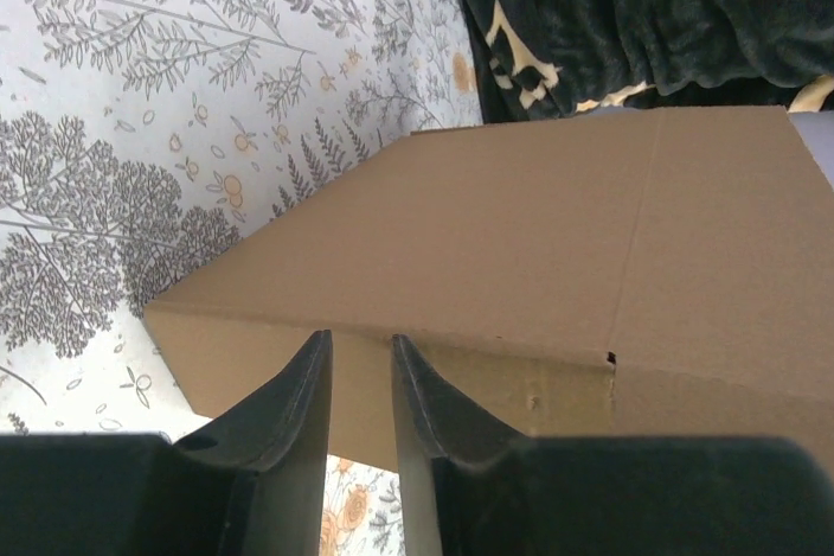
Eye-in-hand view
Looking down the gripper's axis, the fingertips are behind the box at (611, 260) by 35 mm.
The lateral shift required before the jaws line up with the box is 84 mm right.
